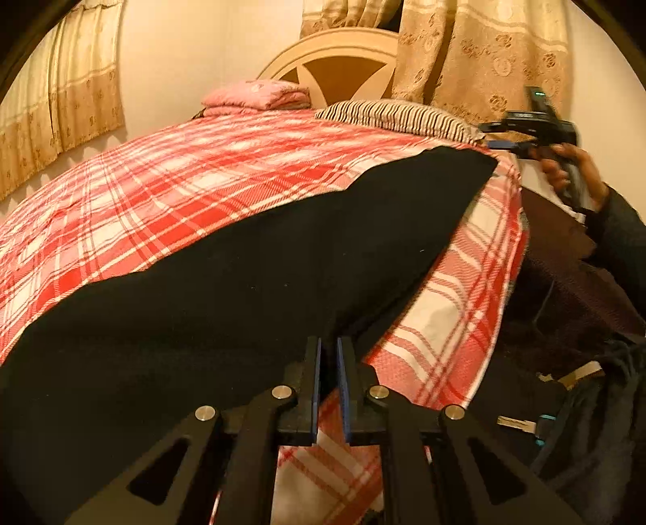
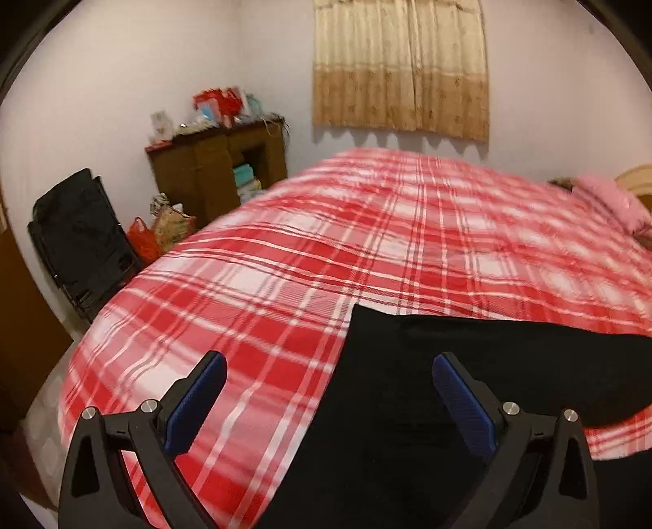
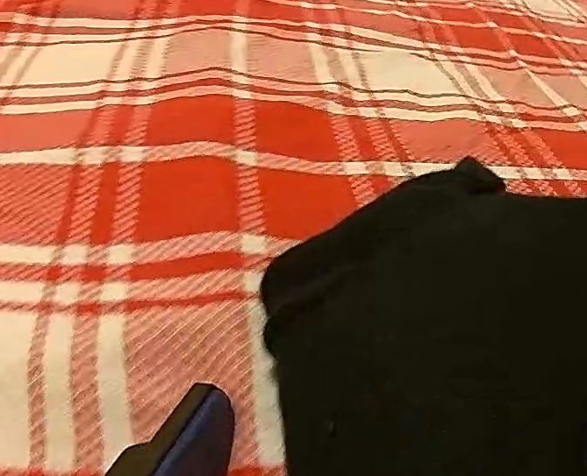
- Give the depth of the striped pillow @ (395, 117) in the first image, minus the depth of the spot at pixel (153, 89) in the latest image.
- 0.494 m
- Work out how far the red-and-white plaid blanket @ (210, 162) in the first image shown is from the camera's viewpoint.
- ~0.367 m
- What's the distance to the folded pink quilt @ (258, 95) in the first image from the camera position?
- ~0.935 m
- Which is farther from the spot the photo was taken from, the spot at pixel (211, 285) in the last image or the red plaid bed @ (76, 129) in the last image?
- The red plaid bed @ (76, 129) in the last image
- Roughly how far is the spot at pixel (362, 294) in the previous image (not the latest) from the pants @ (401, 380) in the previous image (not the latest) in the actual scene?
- ~0.118 m
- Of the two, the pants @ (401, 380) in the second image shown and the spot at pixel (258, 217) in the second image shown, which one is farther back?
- The spot at pixel (258, 217) in the second image shown
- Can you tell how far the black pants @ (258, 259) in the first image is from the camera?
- ~0.174 m
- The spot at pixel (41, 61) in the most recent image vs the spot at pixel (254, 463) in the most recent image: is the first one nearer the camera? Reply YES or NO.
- NO
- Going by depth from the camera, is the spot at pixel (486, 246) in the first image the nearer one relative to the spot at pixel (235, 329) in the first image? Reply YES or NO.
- NO
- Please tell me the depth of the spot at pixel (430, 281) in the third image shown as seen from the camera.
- ~0.117 m
